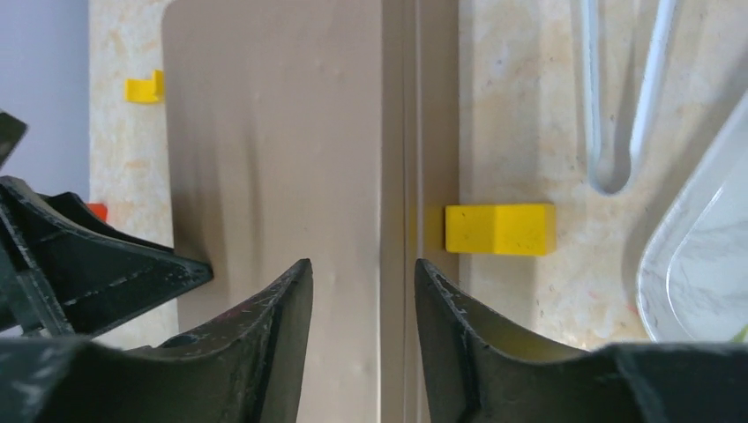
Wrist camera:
Question: Can you estimate how long the yellow block at 512,228 is? In m, please.
Answer: 0.053

Question: Can you estimate how wide the yellow block at 512,228 actually is? In m, please.
Answer: 0.024

Question: From the camera, how far is the yellow block at 512,228? In m, please.
Answer: 0.184

